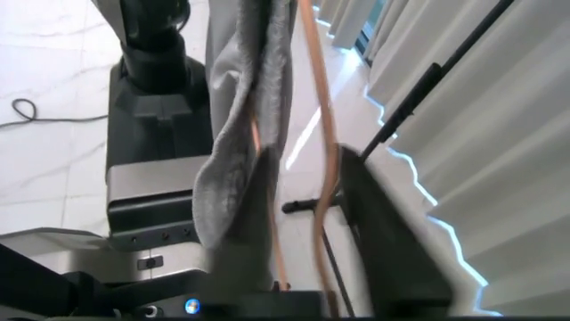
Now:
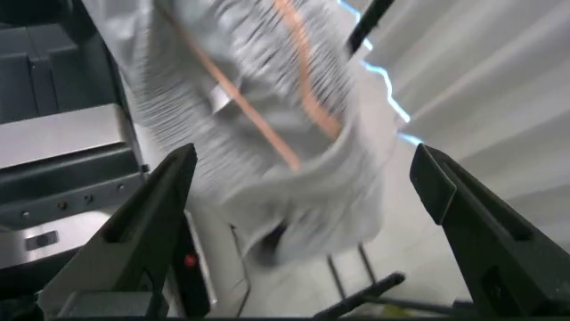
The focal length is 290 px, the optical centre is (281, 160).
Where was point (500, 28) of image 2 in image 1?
[519, 125]
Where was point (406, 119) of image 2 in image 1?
[434, 203]
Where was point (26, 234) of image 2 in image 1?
[138, 256]
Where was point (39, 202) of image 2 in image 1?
[147, 231]
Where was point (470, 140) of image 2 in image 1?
[503, 227]
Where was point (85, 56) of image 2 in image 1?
[196, 119]
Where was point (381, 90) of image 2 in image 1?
[408, 174]
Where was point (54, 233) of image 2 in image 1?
[161, 257]
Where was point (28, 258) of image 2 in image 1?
[139, 277]
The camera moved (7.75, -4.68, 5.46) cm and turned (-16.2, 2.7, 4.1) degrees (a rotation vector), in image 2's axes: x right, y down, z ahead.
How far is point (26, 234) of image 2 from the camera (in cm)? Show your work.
Match in image 1: (138, 256)
Lens distortion: small
With the camera's turn undone = (138, 256) rotated by (16.2, -2.7, -4.1) degrees = (133, 182)
Parallax in x = 133 - 26 = 107 px
Pixels from centre = 133 - 281 = -148 px
Depth = (focal length · move right - pixels from centre · move ahead) / parallax = (290 · 7.75 - (-148) · 5.46) / 107 = (2247.5 - (-808.08)) / 107 = 3055.58 / 107 = 28.6 cm
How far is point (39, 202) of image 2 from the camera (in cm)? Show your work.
Match in image 1: (147, 231)
Lens distortion: small
With the camera's turn undone = (147, 231) rotated by (16.2, -2.7, -4.1) degrees = (137, 158)
Parallax in x = 137 - 39 = 98 px
Pixels from centre = 137 - 281 = -144 px
Depth = (focal length · move right - pixels from centre · move ahead) / parallax = (290 · 7.75 - (-144) · 5.46) / 98 = (2247.5 - (-786.24)) / 98 = 3033.74 / 98 = 31.0 cm
